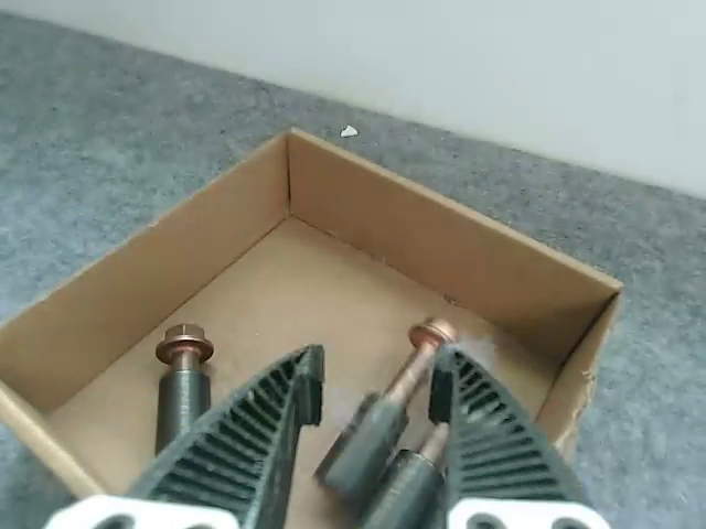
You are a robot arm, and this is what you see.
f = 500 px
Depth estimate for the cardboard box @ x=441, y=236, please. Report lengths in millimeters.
212 millimeters, roughly.
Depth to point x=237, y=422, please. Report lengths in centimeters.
Close to 9.7 centimeters.
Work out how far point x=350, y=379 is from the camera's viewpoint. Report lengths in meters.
0.205 meters, roughly.
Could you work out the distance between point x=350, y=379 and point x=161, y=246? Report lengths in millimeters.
It comes to 91 millimeters.
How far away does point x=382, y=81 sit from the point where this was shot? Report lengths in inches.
It's about 12.6 inches away.
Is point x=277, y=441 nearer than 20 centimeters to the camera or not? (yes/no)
Yes.
